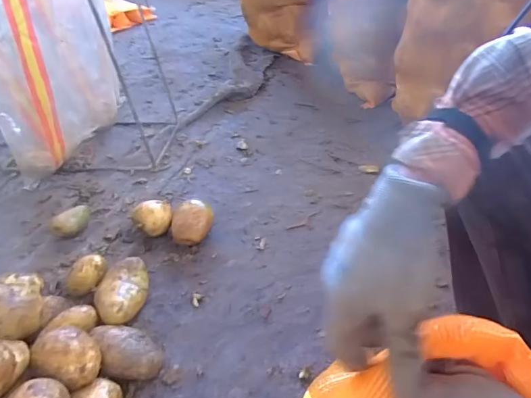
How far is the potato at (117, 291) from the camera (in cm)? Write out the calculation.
Edge pixels: (143, 260), (103, 323)
Actual size ≈ 11.1 cm
Size in pixels = sqrt((143 - 103)^2 + (323 - 260)^2) = 75 px
Focal length ≈ 400 px
Distance = focal length * actual size / size in pixels = 400 * 11.1 / 75 = 59.2 cm
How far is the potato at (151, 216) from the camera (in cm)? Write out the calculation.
Edge pixels: (131, 217), (172, 217)
Actual size ≈ 7.2 cm
Size in pixels = 172 - 131 = 41 px
Distance = focal length * actual size / size in pixels = 400 * 7.2 / 41 = 70.2 cm
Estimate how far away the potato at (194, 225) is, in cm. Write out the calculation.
Edge pixels: (192, 199), (192, 246)
Actual size ≈ 8.2 cm
Size in pixels = 246 - 199 = 47 px
Distance = focal length * actual size / size in pixels = 400 * 8.2 / 47 = 69.8 cm
